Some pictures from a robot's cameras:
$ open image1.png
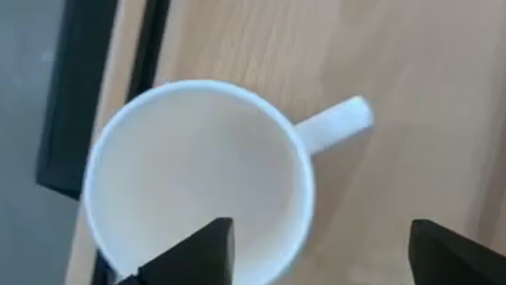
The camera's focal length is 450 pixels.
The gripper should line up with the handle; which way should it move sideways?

Right.

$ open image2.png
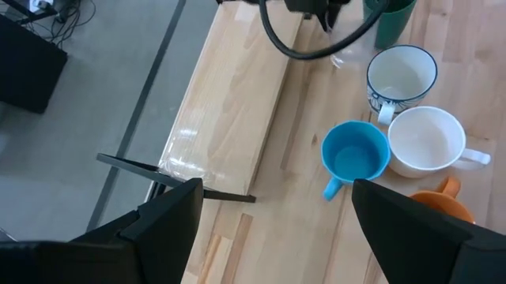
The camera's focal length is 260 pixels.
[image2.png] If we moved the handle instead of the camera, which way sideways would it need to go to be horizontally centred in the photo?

Left.

